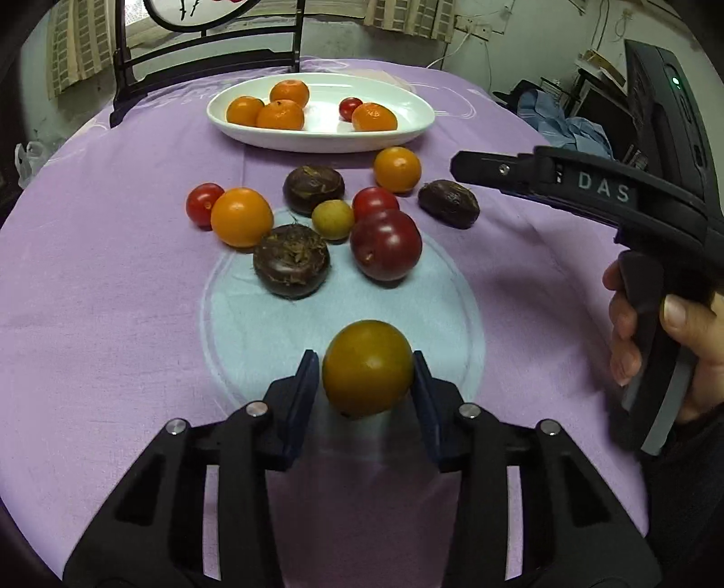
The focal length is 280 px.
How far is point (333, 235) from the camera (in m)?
0.17
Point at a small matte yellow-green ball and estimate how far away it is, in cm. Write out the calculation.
Position in the image: (332, 220)
Edges: (330, 200), (335, 242)
Size in pixels = √((335 - 330)² + (242 - 200)²) = 42 px
Actual size ≈ 2.6 cm
Depth = focal length · actual size / size in pixels = 280 · 2.6 / 42 = 17.3 cm
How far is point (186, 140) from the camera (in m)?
0.22
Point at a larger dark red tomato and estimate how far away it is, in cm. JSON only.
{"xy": [385, 244], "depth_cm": 13.8}
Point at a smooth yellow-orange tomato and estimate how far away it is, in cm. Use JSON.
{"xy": [368, 367], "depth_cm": 9.7}
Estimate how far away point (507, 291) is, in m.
0.17
